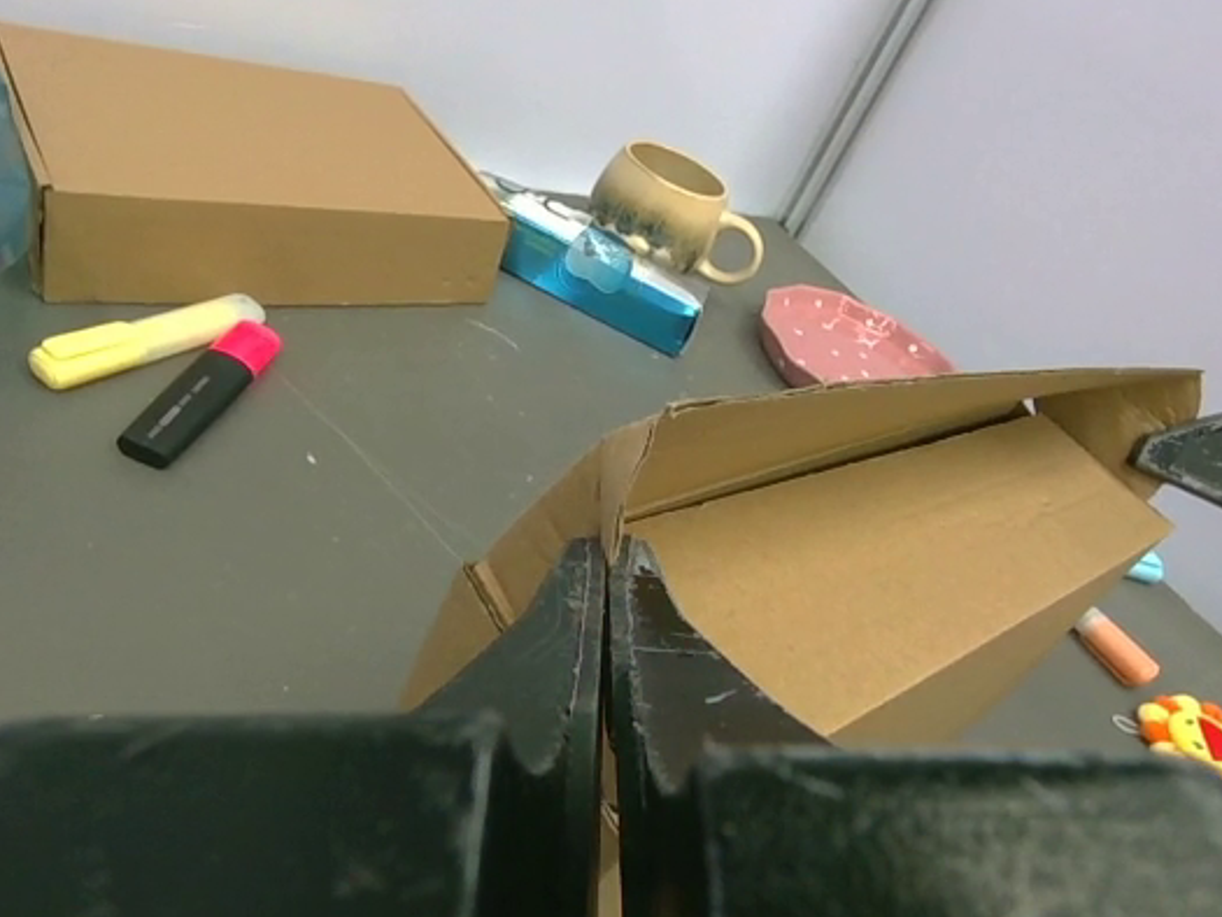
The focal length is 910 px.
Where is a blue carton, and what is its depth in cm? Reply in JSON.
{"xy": [573, 259], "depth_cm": 63.6}
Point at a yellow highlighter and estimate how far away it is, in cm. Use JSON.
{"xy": [82, 357], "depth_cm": 40.7}
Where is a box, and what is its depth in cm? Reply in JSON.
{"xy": [196, 178], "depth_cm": 46.6}
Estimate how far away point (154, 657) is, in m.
0.330
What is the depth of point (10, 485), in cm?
36.0
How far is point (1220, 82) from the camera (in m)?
0.673
